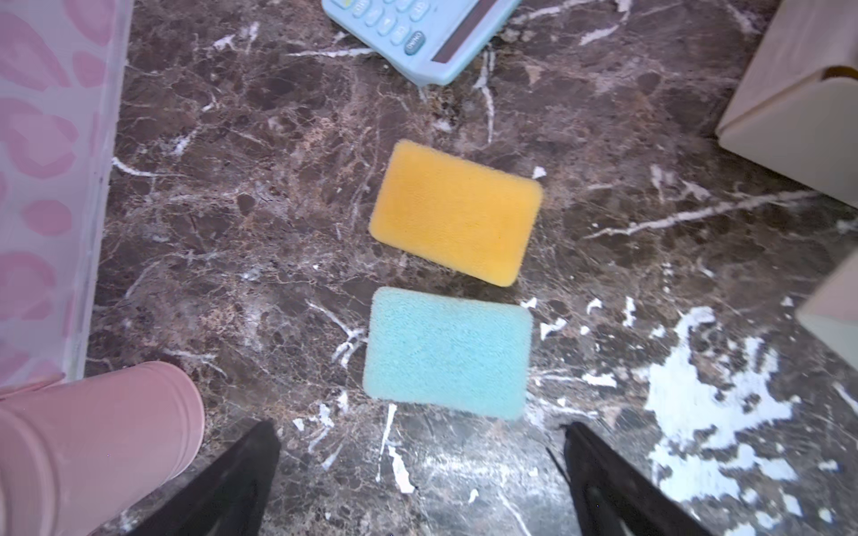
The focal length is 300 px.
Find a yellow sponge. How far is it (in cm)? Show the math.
Location: (455, 211)
Edge pixels: (380, 188), (529, 238)
Size in the image = √((529 - 380)² + (238 - 188)²) = 157 px
Physical size ≈ 10.7 cm
Distance = focal length · physical size / size in the image = 300 · 10.7 / 157 = 20.4 cm
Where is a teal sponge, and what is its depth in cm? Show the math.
Location: (448, 353)
Edge pixels: (368, 342), (529, 365)
Size in the image = √((529 - 368)² + (365 - 342)²) = 163 px
Physical size ≈ 10.9 cm
Distance = focal length · physical size / size in the image = 300 · 10.9 / 163 = 20.1 cm
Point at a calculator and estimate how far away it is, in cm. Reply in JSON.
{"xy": [418, 32], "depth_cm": 21.7}
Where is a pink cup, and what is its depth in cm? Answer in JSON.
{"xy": [93, 431], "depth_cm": 17.3}
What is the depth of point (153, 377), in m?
0.226
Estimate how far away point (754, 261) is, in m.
0.213
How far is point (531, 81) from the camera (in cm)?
23.5
